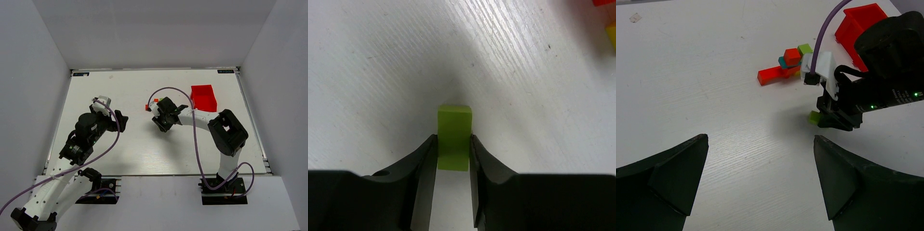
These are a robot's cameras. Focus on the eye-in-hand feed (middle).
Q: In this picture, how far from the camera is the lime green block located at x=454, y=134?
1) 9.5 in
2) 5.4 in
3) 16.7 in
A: 2)
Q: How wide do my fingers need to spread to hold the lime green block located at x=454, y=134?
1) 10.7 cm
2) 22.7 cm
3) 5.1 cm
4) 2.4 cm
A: 4)
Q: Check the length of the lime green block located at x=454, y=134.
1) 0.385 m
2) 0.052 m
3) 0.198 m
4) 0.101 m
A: 2)
